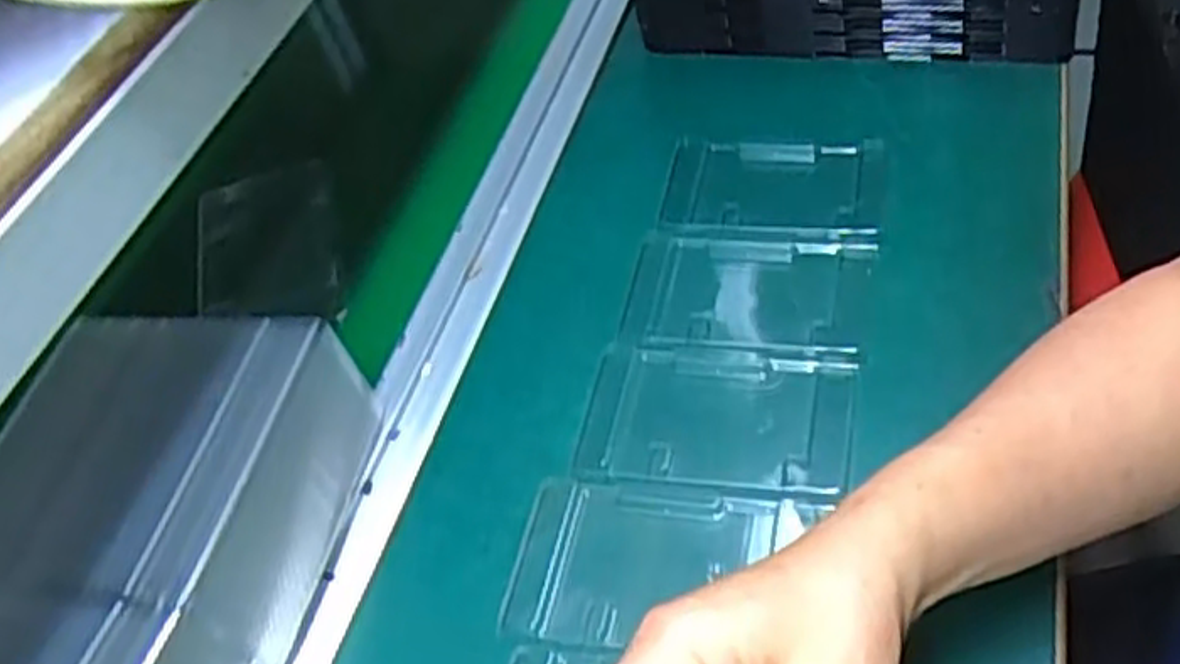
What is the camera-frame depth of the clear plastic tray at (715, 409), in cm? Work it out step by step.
Edge pixels: (587, 409), (852, 425)
Actual span parallel to the image plane ≈ 12.7 cm
Apparent span = sqrt((852 - 587)^2 + (425 - 409)^2) = 265 px
Focal length ≈ 1050 px
Depth = focal length * actual span / apparent span = 1050 * 12.7 / 265 = 50.3 cm
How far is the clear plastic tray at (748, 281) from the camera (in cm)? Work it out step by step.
Edge pixels: (631, 284), (866, 290)
Actual span parallel to the image plane ≈ 12.5 cm
Apparent span = sqrt((866 - 631)^2 + (290 - 284)^2) = 235 px
Depth = focal length * actual span / apparent span = 1050 * 12.5 / 235 = 55.9 cm
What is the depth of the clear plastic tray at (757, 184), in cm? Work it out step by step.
Edge pixels: (665, 184), (882, 187)
Actual span parallel to the image plane ≈ 12.4 cm
Apparent span = sqrt((882 - 665)^2 + (187 - 184)^2) = 217 px
Depth = focal length * actual span / apparent span = 1050 * 12.4 / 217 = 60.0 cm
